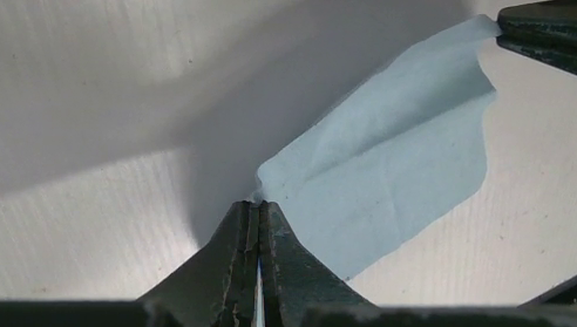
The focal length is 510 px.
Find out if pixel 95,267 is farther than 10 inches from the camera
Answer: No
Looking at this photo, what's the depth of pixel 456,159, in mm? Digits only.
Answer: 245
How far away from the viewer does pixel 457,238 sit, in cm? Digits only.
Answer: 27.4
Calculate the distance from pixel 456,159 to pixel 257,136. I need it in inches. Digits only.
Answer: 4.3
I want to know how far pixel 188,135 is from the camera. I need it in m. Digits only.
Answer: 0.173
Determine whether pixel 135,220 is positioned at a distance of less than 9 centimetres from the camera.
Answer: No
